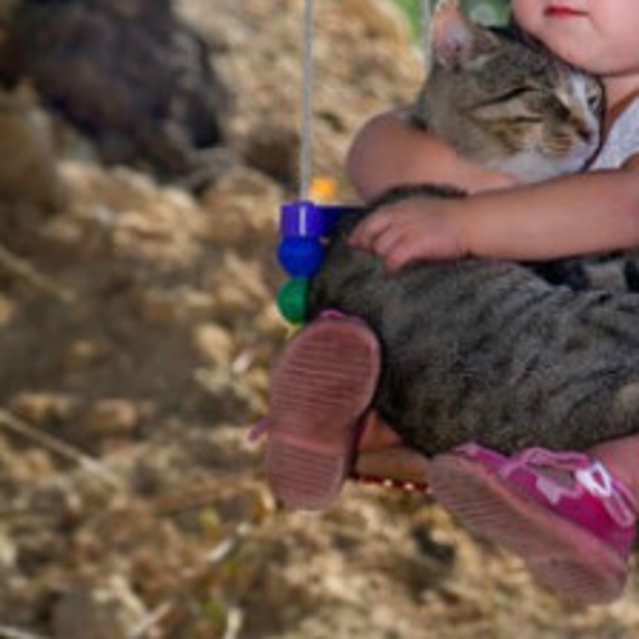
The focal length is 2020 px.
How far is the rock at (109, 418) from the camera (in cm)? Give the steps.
Edges: (77, 427), (142, 415)
Real span ≈ 15.8 cm
Apparent span = √((142 − 77)² + (427 − 415)²) = 66 px
Distance from the camera = focal length × real span ÷ apparent span = 2020 × 15.8 ÷ 66 = 483.6 cm
